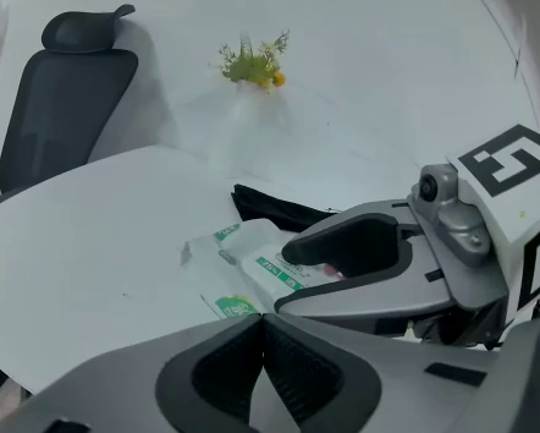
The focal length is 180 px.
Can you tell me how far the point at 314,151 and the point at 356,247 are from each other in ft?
1.650

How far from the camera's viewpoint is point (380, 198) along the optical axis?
0.679 metres

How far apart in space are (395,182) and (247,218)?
66.1cm

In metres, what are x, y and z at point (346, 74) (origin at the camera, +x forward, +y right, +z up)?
(0.479, 0.242, 0.449)

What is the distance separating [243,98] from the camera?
400mm

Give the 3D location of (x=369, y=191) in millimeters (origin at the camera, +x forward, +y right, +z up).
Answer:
(664, 384, 98)

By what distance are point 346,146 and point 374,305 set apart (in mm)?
614

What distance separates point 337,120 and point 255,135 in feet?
0.881

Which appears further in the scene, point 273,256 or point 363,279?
point 273,256

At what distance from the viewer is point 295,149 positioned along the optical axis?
58.0cm

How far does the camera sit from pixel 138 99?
0.455m

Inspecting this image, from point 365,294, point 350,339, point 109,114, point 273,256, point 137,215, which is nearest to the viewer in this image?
point 350,339

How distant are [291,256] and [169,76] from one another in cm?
62.8

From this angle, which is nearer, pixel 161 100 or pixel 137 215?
pixel 137 215

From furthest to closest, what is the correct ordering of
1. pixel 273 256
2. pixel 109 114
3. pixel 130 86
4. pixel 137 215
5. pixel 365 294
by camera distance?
1. pixel 130 86
2. pixel 109 114
3. pixel 137 215
4. pixel 273 256
5. pixel 365 294

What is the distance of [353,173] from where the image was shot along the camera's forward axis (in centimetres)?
62.7

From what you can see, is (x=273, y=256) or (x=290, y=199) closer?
(x=273, y=256)

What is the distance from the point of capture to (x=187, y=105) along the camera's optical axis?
19.23 inches

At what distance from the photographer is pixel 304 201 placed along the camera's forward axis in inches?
23.68

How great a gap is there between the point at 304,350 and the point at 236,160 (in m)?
0.474

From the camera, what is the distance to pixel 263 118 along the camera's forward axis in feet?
1.735

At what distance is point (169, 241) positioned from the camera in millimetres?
194

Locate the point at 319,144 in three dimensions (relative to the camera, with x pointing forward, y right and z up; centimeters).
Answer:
(57.7, 16.3, 23.5)
